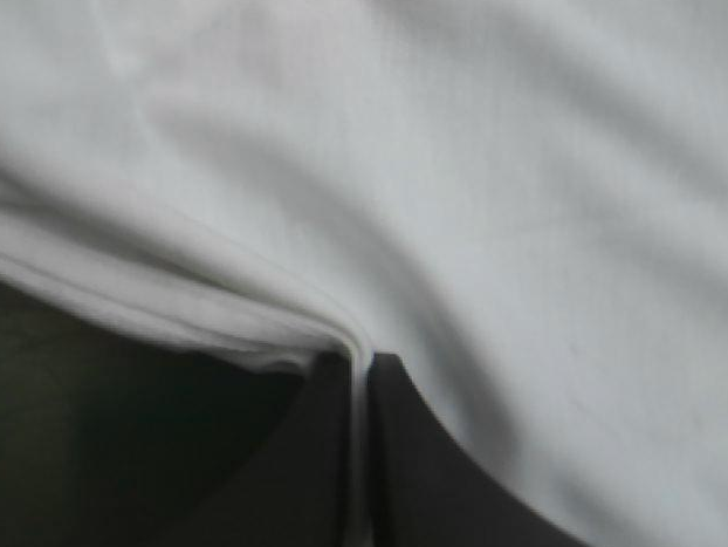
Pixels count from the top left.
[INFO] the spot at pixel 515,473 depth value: 0.122 metres
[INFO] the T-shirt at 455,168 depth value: 0.123 metres
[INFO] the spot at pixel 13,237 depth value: 0.105 metres
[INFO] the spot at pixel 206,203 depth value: 0.112 metres
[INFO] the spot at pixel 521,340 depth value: 0.121 metres
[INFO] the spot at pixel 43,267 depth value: 0.105 metres
